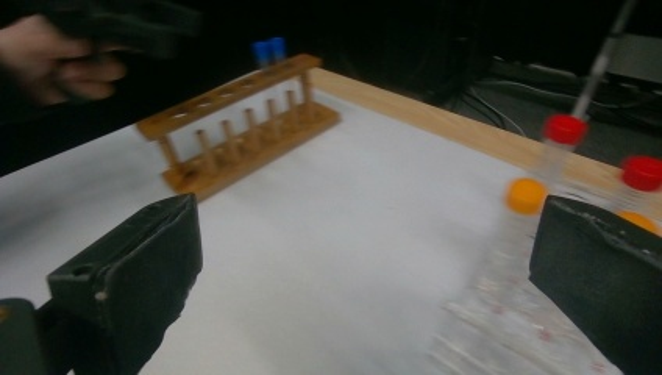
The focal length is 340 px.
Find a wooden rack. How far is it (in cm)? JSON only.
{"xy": [200, 175], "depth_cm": 39.5}
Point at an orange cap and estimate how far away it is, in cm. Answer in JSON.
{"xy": [526, 191], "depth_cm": 18.9}
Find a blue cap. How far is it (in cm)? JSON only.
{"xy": [261, 46], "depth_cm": 40.6}
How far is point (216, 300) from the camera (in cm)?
28.9
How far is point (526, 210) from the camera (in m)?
0.187
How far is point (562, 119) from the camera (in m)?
0.229
